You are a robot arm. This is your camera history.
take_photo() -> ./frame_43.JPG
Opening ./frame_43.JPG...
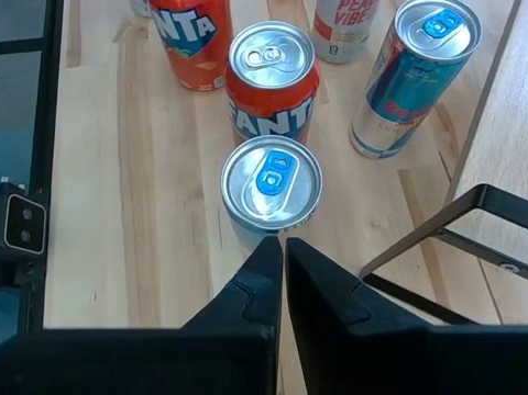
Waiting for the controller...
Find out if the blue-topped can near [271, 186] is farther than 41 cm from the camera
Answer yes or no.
No
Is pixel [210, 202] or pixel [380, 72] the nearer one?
pixel [380, 72]
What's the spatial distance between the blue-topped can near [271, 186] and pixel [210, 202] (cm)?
14.7
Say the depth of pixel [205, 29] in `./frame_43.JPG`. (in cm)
28.3
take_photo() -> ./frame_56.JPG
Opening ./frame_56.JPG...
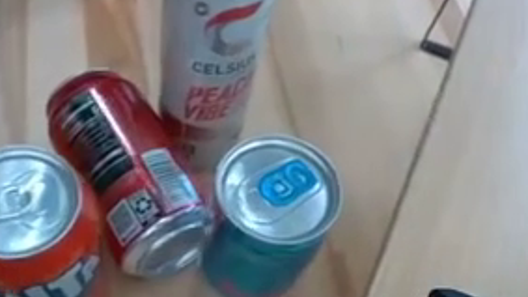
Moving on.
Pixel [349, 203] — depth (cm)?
41.3
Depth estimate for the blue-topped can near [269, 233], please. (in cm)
24.0
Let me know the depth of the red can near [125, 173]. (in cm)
32.0
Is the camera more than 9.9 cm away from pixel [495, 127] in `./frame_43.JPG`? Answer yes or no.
Yes
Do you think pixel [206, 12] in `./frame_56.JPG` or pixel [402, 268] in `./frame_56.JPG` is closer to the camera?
pixel [402, 268] in `./frame_56.JPG`
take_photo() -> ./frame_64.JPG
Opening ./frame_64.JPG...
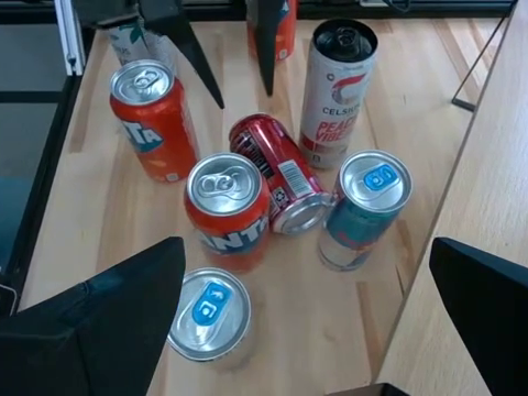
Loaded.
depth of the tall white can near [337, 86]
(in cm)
29.8
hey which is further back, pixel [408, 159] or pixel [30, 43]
pixel [30, 43]
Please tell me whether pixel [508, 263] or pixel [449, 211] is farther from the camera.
pixel [449, 211]
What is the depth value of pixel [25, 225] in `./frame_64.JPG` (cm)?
38.0
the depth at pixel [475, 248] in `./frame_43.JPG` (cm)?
16.0
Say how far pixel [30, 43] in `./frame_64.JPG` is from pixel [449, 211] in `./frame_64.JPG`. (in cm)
217.9
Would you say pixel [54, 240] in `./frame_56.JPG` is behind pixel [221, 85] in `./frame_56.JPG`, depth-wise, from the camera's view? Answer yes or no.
No
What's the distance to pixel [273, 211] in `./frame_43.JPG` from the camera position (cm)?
17.9
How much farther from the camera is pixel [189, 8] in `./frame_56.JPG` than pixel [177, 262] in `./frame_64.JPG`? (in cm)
19.7
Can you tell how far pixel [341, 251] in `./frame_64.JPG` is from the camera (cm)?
30.8
